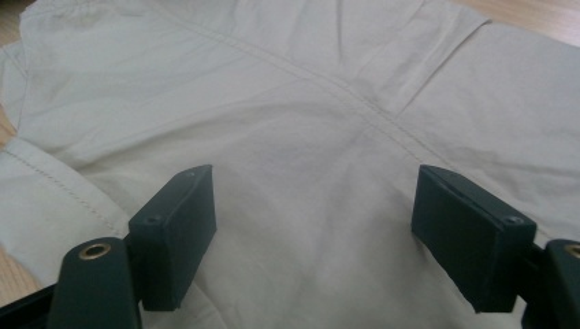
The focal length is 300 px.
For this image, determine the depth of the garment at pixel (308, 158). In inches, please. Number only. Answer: 4.8
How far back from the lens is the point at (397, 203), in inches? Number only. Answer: 4.4
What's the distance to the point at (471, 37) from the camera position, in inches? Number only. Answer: 6.2
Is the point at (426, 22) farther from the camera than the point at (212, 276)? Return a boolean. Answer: true
